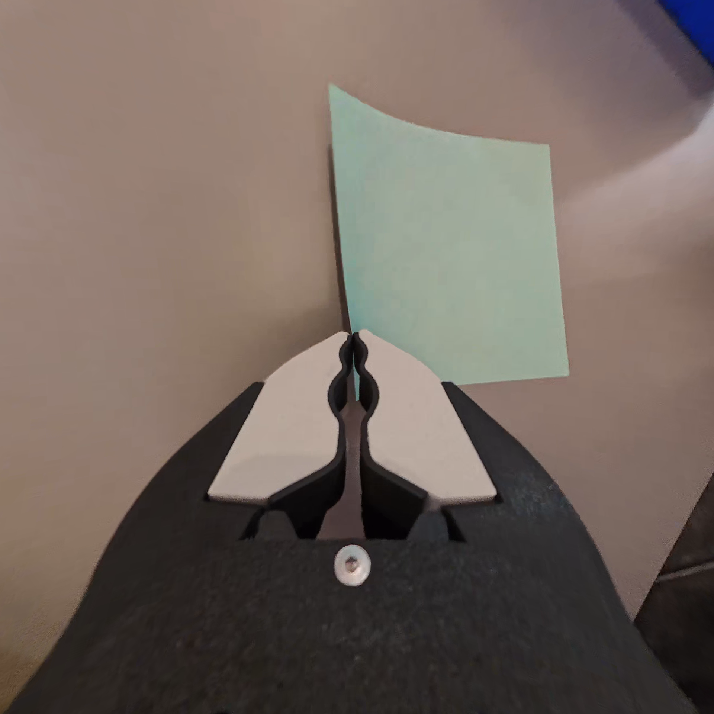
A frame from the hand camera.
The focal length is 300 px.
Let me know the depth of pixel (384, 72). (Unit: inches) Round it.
About 7 in
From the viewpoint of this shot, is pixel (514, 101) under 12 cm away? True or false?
False
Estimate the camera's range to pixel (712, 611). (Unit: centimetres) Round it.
About 22 cm
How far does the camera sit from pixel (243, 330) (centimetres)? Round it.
About 16 cm
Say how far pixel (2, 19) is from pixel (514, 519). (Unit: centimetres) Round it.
About 29 cm
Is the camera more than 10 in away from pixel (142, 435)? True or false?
False
